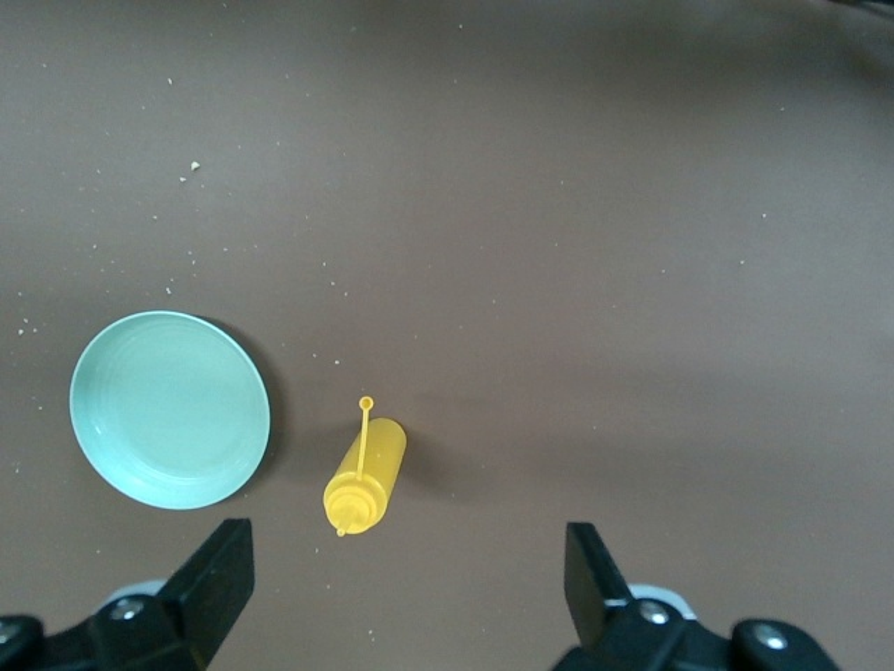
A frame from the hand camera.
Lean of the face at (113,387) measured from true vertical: 76 deg
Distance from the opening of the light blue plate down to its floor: 0.02 m
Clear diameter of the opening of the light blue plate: 0.18 m
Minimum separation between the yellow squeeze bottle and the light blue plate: 0.09 m
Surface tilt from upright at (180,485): 60 deg
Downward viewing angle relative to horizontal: 81 deg
